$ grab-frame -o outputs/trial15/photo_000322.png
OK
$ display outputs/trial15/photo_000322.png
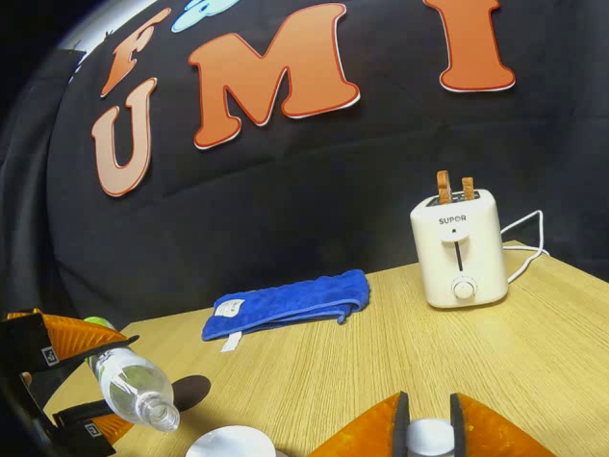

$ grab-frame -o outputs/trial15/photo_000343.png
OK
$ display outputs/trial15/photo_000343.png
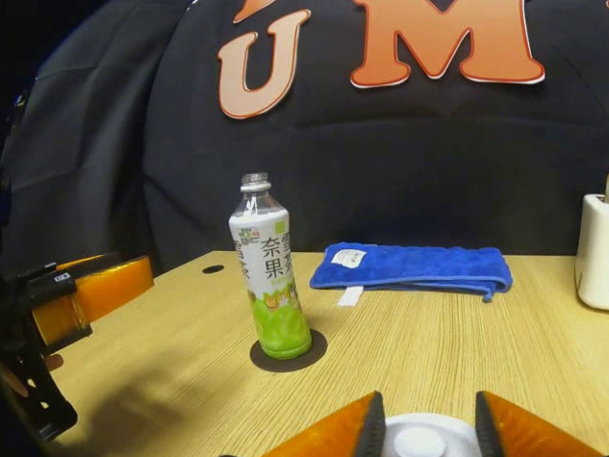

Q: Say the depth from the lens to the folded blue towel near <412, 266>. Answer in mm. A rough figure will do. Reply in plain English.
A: The folded blue towel near <412, 266> lies at roughly 493 mm from the camera.
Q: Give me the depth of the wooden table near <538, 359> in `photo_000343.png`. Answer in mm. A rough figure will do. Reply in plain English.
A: The distance from the camera to the wooden table near <538, 359> in `photo_000343.png` comes out to 213 mm.
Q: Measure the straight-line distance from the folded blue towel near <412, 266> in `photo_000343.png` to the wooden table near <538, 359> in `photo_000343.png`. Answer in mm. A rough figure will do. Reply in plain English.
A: Taking depth into account, the folded blue towel near <412, 266> in `photo_000343.png` and the wooden table near <538, 359> in `photo_000343.png` are 293 mm apart.
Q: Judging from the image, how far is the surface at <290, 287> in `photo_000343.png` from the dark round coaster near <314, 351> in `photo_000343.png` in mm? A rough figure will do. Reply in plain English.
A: Measured in 3D, the distance from the surface at <290, 287> in `photo_000343.png` to the dark round coaster near <314, 351> in `photo_000343.png` is 94 mm.
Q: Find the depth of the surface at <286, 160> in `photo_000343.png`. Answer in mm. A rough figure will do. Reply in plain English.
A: The estimated depth of the surface at <286, 160> in `photo_000343.png` from the camera is 711 mm.
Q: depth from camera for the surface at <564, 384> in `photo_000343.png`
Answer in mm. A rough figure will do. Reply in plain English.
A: Judging by eye, the surface at <564, 384> in `photo_000343.png` is 164 mm from the camera.
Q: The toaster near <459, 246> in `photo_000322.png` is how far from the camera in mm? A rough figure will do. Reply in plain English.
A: Along the camera's viewing axis, the toaster near <459, 246> in `photo_000322.png` is 362 mm out.
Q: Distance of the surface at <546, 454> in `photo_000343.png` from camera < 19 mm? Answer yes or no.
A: no
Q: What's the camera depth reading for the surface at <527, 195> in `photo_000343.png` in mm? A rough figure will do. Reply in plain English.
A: The camera sees the surface at <527, 195> in `photo_000343.png` at a depth of 472 mm.
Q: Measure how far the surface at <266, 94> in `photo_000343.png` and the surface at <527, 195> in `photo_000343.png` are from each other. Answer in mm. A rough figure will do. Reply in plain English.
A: The surface at <266, 94> in `photo_000343.png` and the surface at <527, 195> in `photo_000343.png` are 627 mm apart.
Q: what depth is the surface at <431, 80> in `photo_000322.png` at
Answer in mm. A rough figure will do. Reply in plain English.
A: From the lens, the surface at <431, 80> in `photo_000322.png` is about 529 mm away.
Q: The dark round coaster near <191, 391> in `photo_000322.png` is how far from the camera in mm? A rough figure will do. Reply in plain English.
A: The depth at the dark round coaster near <191, 391> in `photo_000322.png` is 369 mm.
